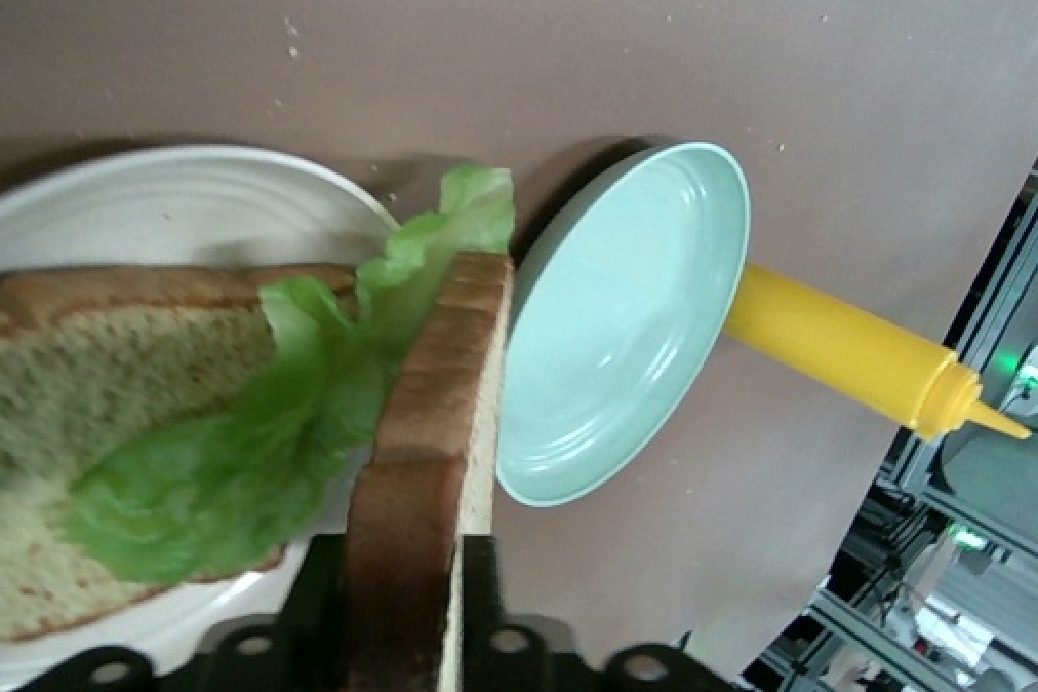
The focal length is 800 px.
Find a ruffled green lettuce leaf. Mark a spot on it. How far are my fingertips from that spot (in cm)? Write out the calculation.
Where the fingertips would meet: pixel (404, 580), depth: about 16.4 cm
Ruffled green lettuce leaf: pixel (251, 434), depth: about 23.3 cm
Ahead = object depth - fingertip depth = 23.3 - 16.4 = 6.9 cm
Right of the fingertips: about -4.9 cm
Down from the fingertips: about -1.7 cm
Distance = sqrt(ahead^2 + right^2 + down^2) = sqrt(6.9^2 + (-4.9)^2 + (-1.7)^2) = 8.6 cm
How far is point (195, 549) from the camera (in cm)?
23.7
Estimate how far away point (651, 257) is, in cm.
42.7
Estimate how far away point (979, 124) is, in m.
0.82
